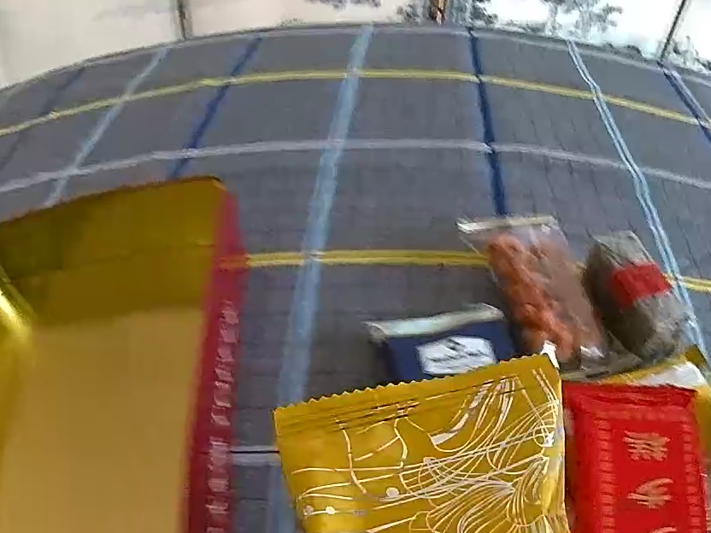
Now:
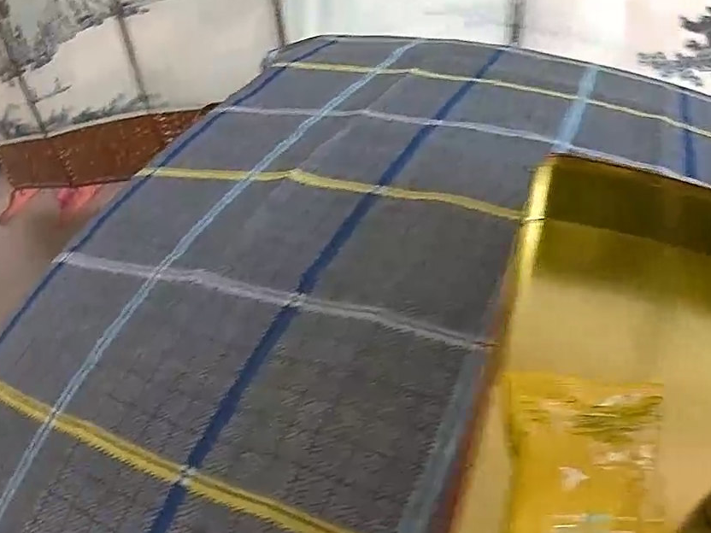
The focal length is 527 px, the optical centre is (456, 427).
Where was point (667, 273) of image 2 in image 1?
[96, 296]
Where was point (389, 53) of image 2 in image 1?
out of view
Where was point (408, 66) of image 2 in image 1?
out of view
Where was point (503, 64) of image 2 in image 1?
[75, 86]
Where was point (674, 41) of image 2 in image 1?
out of view
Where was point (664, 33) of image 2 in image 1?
out of view
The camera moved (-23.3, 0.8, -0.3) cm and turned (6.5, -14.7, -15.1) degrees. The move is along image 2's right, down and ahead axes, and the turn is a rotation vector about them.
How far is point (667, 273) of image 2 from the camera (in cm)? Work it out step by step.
In image 1: (96, 296)
Lens distortion: too large to triangulate
Depth by eye ≈ 28.2 cm
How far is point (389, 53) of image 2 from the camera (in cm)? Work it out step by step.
In image 1: out of view, so can't triangulate
Depth by eye ≈ 46.7 cm
